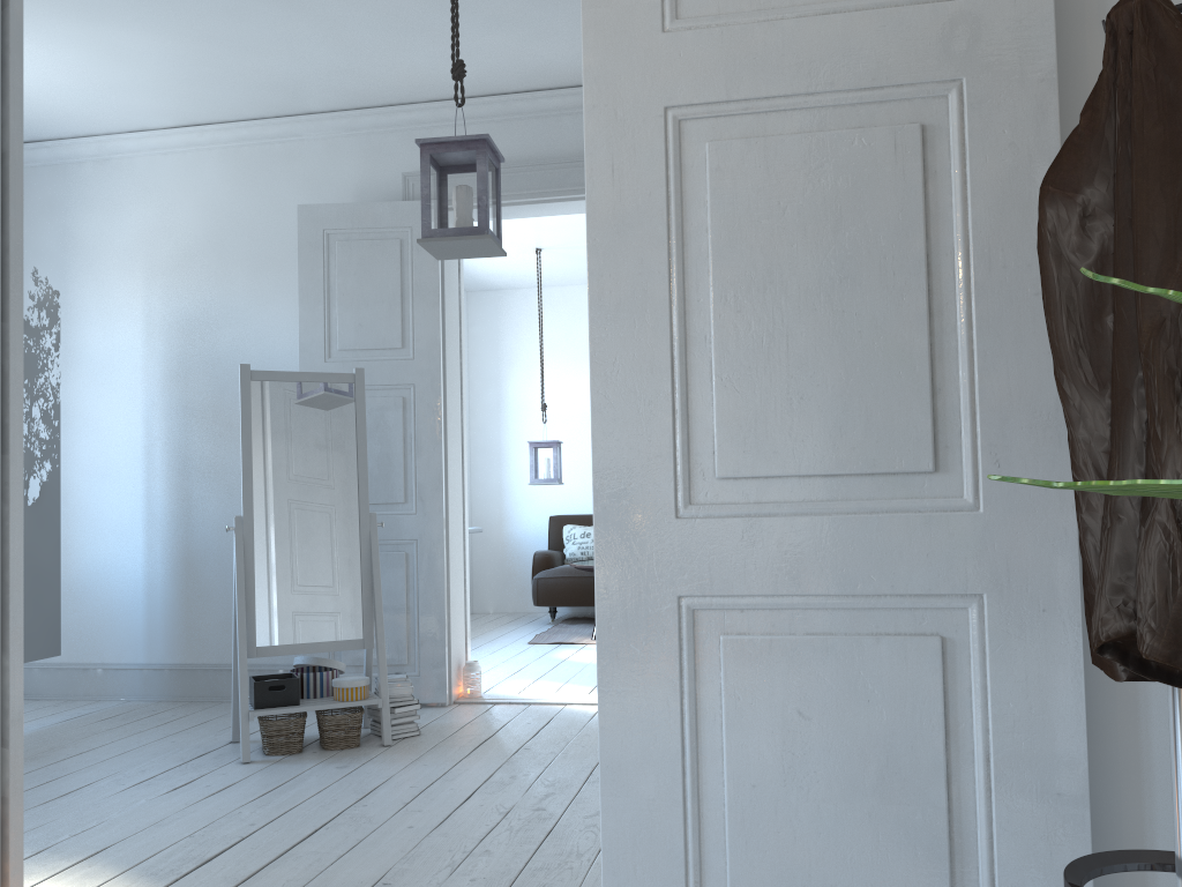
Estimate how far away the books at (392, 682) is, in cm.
414.1
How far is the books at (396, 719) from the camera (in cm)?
413.7
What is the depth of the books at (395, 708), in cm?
413.5
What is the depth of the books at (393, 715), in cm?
414.3
